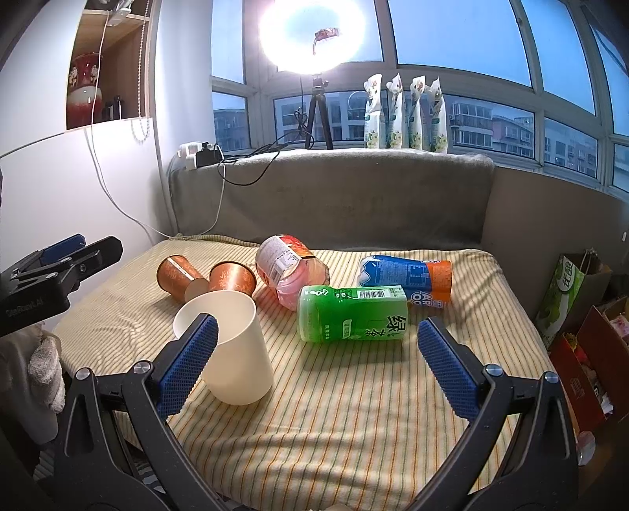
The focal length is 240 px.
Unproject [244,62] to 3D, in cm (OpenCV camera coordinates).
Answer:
(-39.8, -104.2, 101.7)

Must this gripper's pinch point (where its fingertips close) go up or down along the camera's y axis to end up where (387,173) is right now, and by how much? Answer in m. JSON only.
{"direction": "up", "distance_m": 0.187}

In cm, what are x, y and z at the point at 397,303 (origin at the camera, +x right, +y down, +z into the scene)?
(8.6, 5.8, 24.0)

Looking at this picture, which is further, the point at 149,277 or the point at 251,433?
the point at 149,277

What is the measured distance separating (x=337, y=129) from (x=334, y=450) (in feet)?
4.321

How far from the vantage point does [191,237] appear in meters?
0.638

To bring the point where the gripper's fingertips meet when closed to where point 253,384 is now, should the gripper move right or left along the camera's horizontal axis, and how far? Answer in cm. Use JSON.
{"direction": "left", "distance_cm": 5.6}

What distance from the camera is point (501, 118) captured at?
0.877 metres

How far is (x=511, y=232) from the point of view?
0.423 m

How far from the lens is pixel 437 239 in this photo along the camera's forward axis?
48.0 centimetres

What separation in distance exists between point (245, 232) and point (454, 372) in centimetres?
57.4

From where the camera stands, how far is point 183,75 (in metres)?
0.601

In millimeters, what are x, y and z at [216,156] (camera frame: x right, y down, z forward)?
(-263, -245, 573)

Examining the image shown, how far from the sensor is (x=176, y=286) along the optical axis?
1.072 ft

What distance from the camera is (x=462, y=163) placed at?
1.329 ft

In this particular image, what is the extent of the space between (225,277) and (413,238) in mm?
384

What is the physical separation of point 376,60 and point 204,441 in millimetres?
1443

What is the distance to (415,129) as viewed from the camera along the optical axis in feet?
1.829

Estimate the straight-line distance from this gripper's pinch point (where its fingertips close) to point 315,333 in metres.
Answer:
0.124

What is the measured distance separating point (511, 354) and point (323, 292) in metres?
0.240

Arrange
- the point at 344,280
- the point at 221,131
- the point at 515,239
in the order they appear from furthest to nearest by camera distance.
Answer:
the point at 221,131 > the point at 515,239 > the point at 344,280

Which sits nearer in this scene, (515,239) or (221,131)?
(515,239)

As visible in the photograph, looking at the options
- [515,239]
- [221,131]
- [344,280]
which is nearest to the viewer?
[344,280]

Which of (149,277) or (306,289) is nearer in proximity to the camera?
(306,289)

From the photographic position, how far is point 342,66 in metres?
0.991

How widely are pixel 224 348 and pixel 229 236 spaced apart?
0.490m

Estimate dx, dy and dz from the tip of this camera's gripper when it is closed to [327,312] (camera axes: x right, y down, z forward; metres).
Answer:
(0.011, 0.028, 0.112)
